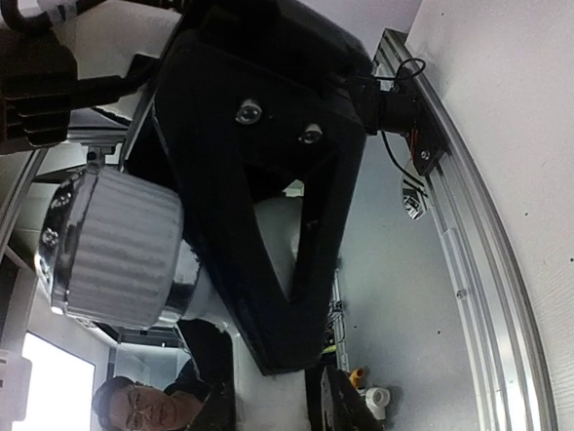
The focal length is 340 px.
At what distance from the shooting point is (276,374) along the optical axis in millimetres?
78

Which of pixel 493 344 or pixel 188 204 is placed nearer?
pixel 188 204

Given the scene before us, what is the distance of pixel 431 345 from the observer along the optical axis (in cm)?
40.9

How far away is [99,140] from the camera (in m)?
0.696

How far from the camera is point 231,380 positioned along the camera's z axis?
0.086m

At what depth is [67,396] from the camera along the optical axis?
94.33 inches

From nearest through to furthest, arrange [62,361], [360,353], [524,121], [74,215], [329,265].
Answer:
[74,215]
[329,265]
[524,121]
[360,353]
[62,361]

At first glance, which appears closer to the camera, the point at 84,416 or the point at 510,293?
the point at 510,293

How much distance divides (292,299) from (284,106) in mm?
51

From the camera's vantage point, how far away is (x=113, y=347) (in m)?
3.630

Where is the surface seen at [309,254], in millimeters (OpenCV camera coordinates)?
(6, 10, 88)

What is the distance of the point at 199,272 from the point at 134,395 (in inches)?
31.81

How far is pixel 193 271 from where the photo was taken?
0.238 feet

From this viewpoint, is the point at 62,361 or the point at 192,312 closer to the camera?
the point at 192,312

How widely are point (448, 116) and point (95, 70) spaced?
44.8 centimetres

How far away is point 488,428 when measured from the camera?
26.4 centimetres

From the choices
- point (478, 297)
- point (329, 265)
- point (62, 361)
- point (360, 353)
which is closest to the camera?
point (329, 265)

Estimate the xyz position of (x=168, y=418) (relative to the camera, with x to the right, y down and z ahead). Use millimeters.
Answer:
(-288, 497, 683)

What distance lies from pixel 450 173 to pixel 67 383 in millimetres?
3523

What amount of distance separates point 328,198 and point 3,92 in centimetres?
9.9

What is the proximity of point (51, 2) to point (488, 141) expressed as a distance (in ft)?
1.344

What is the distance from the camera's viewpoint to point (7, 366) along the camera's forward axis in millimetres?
326

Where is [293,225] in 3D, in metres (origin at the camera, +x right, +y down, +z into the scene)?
(0.002, 0.003, 0.096)
